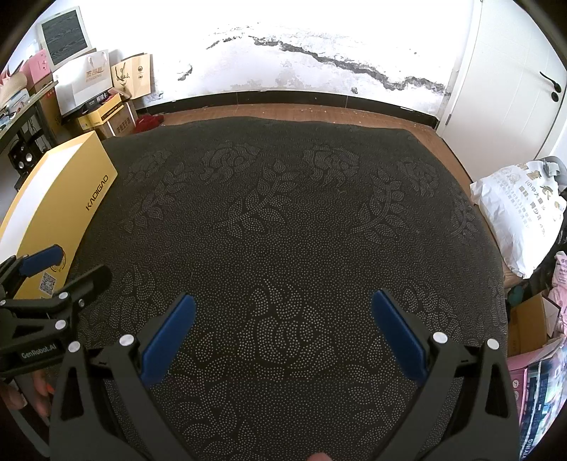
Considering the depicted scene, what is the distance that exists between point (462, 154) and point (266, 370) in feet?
5.572

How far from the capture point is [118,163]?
33.7cm

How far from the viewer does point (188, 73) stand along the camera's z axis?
1127mm

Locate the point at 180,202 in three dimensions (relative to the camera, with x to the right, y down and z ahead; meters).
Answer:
(-0.143, -0.042, 0.274)

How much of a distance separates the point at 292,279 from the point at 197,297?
0.101m

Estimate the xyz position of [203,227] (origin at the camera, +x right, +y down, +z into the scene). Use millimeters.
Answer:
(-98, -6, 252)

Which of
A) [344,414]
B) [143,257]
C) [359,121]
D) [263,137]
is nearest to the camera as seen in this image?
[344,414]

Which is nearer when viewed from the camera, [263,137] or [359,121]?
[263,137]

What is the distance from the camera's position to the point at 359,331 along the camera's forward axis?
0.188 m

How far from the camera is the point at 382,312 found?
0.308ft

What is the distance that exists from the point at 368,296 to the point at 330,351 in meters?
0.069

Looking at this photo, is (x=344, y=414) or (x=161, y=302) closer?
(x=344, y=414)

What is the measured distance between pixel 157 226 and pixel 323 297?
0.223 metres

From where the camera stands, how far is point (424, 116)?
1293 millimetres

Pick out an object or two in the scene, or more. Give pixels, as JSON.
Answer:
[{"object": "white door", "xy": [514, 82]}, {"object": "white printed sack", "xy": [520, 216]}, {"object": "yellow box", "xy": [63, 209]}]

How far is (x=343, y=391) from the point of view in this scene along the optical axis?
6.09 inches

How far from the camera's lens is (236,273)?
0.221 metres

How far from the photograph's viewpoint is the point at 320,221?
25.9 centimetres
